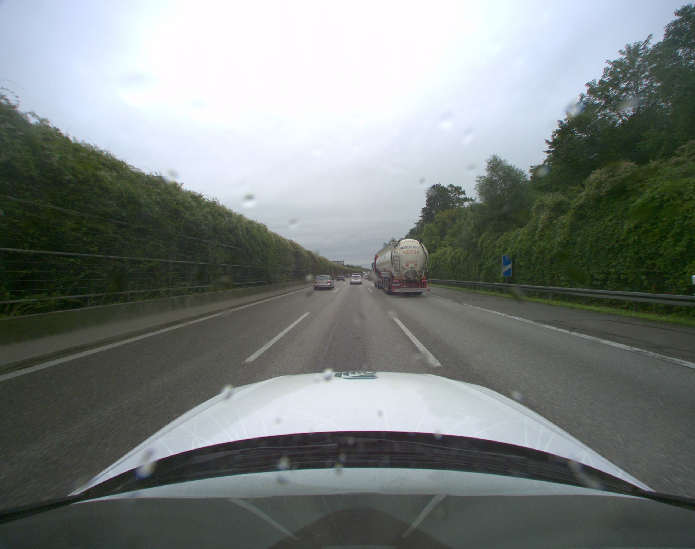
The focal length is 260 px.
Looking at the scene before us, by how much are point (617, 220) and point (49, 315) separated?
18.7 m

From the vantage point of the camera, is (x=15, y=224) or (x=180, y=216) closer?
(x=15, y=224)

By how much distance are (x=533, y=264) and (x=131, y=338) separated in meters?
19.9

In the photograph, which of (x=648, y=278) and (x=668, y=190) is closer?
(x=668, y=190)

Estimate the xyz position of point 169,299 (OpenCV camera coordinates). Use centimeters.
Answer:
(-596, 85, 845)

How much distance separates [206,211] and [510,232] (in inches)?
791

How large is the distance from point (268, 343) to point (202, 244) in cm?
770

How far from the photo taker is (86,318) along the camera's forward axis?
19.2 feet

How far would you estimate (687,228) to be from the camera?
28.6ft

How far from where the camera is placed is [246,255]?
15972 millimetres

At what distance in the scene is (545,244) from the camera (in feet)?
49.0

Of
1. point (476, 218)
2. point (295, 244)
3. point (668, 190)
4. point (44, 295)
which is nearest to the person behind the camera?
point (44, 295)

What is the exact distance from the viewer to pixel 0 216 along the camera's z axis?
16.1 feet

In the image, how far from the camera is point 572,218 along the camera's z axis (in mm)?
13320

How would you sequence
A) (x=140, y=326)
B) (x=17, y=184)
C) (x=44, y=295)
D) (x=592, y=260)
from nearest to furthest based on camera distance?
(x=17, y=184)
(x=44, y=295)
(x=140, y=326)
(x=592, y=260)

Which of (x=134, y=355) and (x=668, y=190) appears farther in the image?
(x=668, y=190)

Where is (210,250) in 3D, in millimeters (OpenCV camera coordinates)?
(-6344, -1010, 11647)

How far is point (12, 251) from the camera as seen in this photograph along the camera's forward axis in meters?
5.07

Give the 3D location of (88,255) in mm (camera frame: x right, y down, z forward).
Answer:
(-6575, -440, 6469)

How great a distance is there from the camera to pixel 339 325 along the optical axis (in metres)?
7.85

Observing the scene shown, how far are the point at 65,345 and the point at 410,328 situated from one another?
7.62m

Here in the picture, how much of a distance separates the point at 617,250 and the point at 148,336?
17.5m

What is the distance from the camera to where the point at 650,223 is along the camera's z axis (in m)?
9.75
